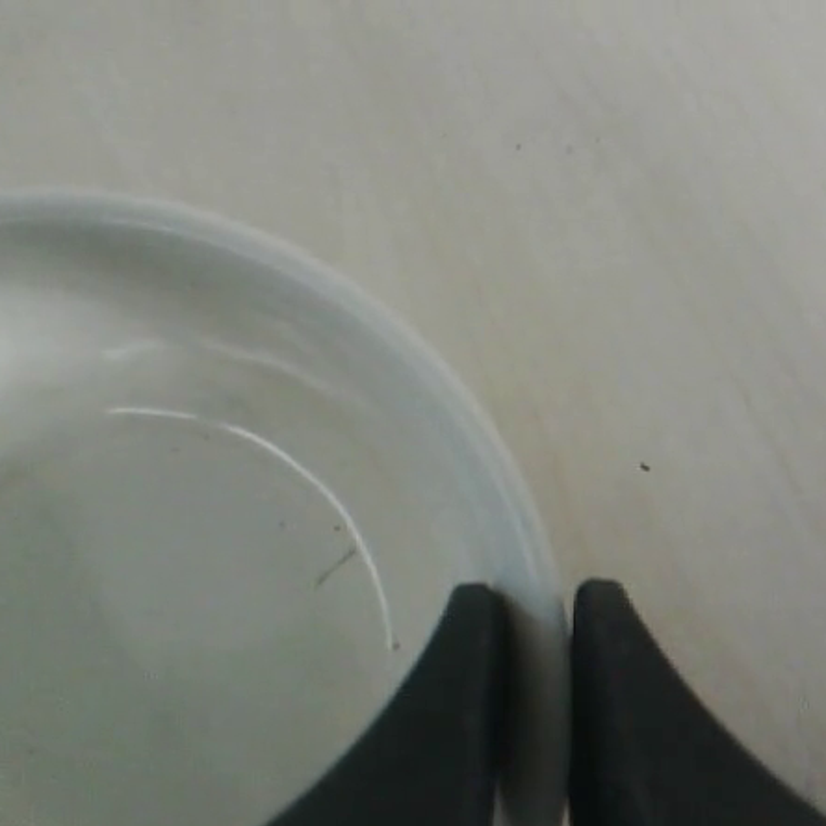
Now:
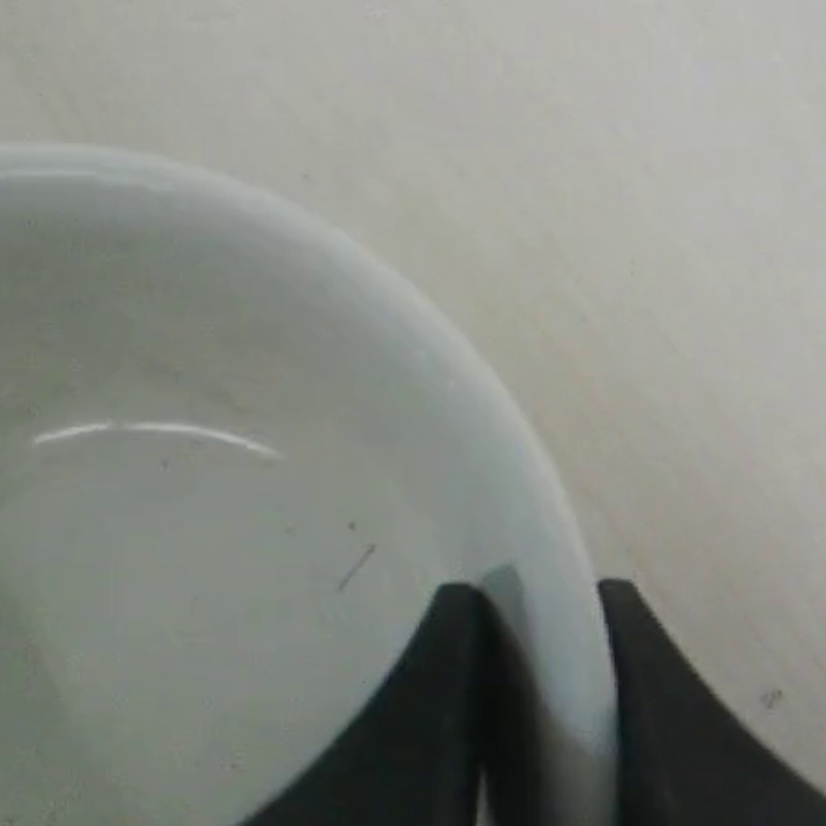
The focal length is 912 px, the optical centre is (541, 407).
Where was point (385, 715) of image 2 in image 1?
on the gripper
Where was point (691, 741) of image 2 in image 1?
on the gripper
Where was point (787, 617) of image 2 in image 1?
out of view
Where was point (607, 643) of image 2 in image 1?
on the gripper
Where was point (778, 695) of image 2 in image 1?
out of view
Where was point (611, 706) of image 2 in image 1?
on the gripper
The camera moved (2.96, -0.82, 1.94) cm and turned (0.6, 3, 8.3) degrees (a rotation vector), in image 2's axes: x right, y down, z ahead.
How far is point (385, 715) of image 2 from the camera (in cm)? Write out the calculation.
In image 1: it moves with the camera, so can't triangulate
Depth ≈ 8.5 cm
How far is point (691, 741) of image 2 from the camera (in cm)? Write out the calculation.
In image 1: it moves with the camera, so can't triangulate
Depth ≈ 8.1 cm
